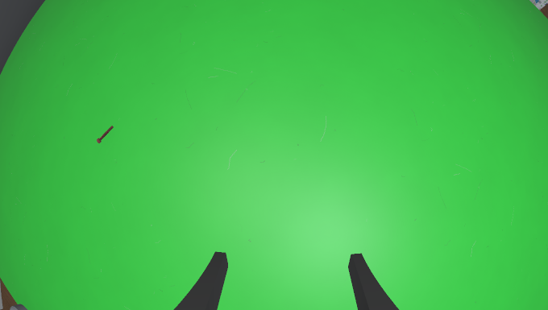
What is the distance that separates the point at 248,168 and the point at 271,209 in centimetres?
3.6

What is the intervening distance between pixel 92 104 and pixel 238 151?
184mm

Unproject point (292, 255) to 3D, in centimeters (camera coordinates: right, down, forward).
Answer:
(1.4, 7.7, 16.9)

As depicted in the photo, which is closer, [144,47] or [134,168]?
[134,168]

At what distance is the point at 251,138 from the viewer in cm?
18.8

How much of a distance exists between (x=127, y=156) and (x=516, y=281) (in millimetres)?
454

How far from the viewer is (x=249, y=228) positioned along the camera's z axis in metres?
0.174

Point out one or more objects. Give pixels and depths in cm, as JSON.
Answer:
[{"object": "bolt", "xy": [103, 135], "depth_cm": 19.3}]

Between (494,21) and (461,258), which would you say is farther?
(494,21)

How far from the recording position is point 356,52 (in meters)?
0.202

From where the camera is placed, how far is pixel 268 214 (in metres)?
0.176

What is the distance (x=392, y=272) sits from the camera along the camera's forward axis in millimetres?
161

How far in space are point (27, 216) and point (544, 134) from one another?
73.0 cm

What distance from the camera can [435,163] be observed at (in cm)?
17.8

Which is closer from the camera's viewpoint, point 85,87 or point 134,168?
point 134,168

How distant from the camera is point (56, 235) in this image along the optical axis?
6.99 inches

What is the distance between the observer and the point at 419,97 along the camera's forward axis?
190 millimetres

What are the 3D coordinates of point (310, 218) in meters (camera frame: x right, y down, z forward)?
(0.028, 0.049, 0.174)
